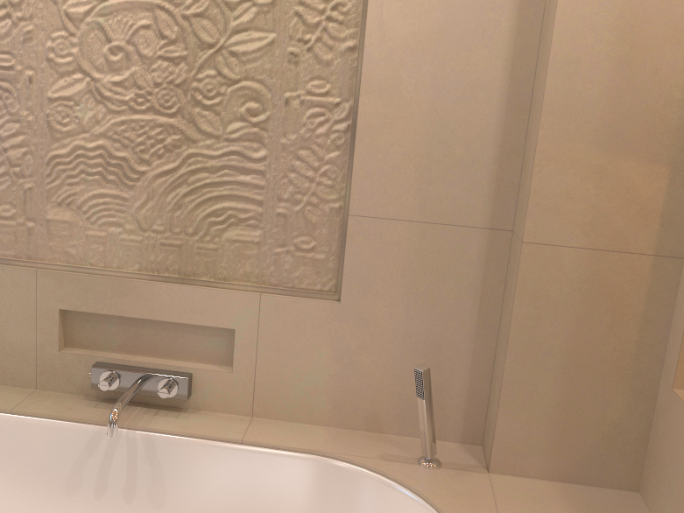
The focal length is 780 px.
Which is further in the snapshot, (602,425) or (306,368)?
(306,368)

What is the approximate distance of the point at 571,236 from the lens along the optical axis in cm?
185

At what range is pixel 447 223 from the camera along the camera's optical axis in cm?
202

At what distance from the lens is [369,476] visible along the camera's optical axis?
1.95m

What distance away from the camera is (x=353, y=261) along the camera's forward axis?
2061 mm

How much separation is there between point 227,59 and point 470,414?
45.1 inches

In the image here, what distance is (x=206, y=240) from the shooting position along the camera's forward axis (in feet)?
6.91

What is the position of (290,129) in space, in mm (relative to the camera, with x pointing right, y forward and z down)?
(-135, 2027, -333)

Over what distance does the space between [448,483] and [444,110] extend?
92cm

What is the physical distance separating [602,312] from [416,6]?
866 millimetres

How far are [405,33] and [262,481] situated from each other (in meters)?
1.19

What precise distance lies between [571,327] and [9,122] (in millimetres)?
1567

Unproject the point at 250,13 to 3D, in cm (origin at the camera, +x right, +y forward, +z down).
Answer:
(-23, 197, -62)

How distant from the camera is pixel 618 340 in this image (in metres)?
1.90

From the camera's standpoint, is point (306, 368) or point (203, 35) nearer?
point (203, 35)

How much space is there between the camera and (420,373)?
6.19 ft

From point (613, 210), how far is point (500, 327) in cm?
42

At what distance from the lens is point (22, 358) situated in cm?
219

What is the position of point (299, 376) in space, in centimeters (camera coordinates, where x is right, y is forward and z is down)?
(-12, 214, 33)

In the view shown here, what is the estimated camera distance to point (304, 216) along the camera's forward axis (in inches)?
81.5

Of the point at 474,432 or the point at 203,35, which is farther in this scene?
the point at 474,432
